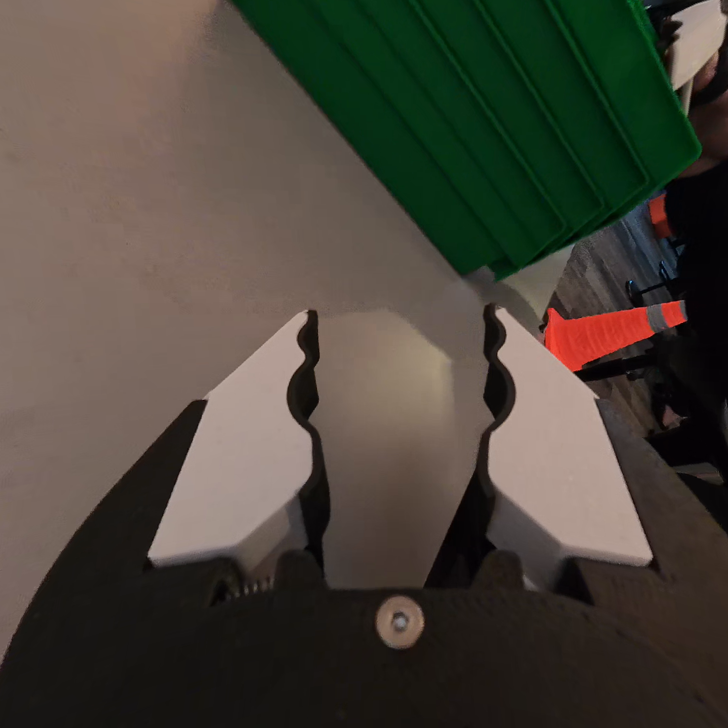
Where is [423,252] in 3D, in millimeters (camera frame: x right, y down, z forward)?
(52, -94, 320)

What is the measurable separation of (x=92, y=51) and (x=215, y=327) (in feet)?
0.50

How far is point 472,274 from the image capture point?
1.162 ft

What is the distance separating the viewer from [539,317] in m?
0.41

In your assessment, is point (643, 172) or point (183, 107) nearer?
point (643, 172)

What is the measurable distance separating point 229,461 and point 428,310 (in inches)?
9.67

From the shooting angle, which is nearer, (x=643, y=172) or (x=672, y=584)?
(x=672, y=584)

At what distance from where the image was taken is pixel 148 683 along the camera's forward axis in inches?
1.90

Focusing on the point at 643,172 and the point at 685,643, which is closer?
the point at 685,643

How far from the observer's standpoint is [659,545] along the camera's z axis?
5.8 cm

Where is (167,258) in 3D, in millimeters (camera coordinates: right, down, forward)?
(-94, -53, 200)

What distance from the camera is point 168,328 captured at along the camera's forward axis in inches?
7.58

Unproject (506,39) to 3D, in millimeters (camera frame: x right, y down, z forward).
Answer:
(78, -176, 197)

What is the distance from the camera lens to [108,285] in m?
0.18

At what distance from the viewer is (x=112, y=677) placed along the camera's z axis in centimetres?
5.3

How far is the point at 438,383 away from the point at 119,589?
24.5 centimetres

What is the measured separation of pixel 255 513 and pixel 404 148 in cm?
28.3

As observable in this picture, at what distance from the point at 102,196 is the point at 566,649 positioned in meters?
0.23

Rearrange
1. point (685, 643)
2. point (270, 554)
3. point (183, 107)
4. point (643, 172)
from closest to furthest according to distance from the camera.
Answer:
point (685, 643)
point (270, 554)
point (643, 172)
point (183, 107)

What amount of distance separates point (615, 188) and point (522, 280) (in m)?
0.19

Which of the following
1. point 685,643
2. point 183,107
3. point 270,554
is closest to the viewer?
point 685,643

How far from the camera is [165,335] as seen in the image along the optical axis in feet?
0.63

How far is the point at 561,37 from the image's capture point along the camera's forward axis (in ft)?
0.61
